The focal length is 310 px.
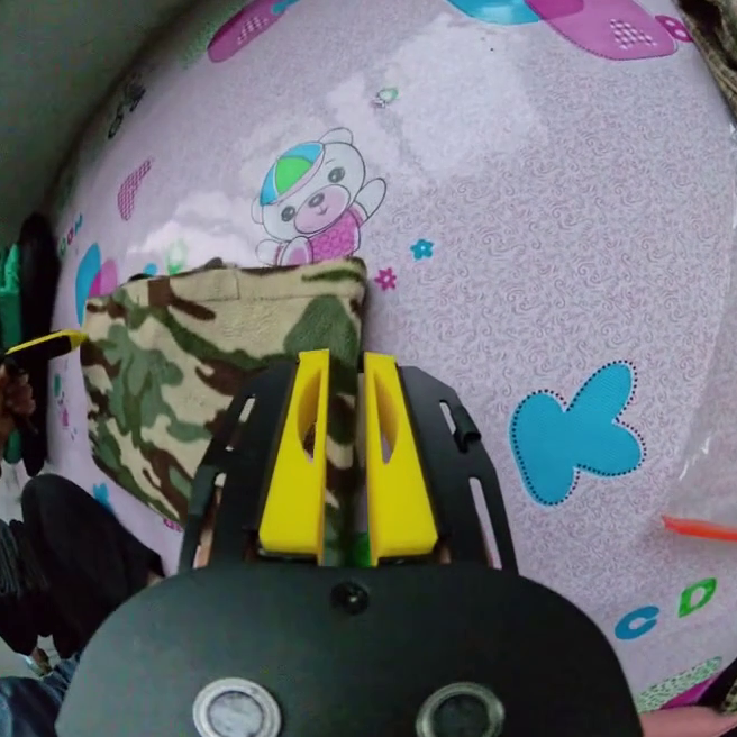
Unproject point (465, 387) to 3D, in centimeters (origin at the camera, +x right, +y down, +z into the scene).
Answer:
(5.9, 1.2, 18.6)

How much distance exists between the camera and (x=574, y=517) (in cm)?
16.7

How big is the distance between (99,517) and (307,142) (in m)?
0.589

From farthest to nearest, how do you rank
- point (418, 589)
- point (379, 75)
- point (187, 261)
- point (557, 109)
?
point (187, 261), point (379, 75), point (557, 109), point (418, 589)

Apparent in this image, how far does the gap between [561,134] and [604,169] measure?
36 millimetres

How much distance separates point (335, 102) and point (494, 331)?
219mm

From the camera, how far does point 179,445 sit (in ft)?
0.858

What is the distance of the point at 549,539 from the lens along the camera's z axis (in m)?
0.173

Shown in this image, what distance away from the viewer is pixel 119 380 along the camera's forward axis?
30.2 centimetres

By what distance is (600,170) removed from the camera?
141mm

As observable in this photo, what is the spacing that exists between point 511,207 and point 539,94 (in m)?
0.095

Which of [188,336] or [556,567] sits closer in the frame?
[556,567]

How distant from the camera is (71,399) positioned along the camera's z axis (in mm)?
432

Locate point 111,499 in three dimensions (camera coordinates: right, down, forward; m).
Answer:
(-0.422, 0.227, 0.391)

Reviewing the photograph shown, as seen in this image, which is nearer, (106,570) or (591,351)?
(591,351)

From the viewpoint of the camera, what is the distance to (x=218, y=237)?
0.825ft

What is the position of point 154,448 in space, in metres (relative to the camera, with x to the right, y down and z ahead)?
(-0.224, 0.088, 0.280)

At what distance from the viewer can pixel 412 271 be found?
19.2 centimetres

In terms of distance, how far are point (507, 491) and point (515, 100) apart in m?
0.260

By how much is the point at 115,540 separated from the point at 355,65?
65.1cm

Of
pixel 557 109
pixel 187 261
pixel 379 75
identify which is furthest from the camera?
pixel 187 261

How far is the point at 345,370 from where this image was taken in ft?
0.596

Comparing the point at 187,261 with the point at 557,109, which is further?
the point at 187,261
